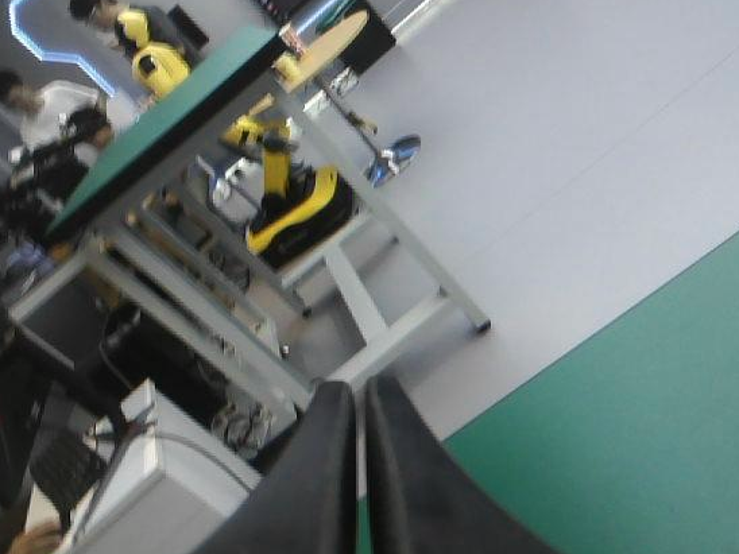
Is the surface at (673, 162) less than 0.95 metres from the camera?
No

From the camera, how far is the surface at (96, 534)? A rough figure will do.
1.2 metres

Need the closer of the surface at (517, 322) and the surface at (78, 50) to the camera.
The surface at (517, 322)

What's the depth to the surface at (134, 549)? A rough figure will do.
1.3 metres

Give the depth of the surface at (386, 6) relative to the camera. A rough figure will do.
5.7 metres

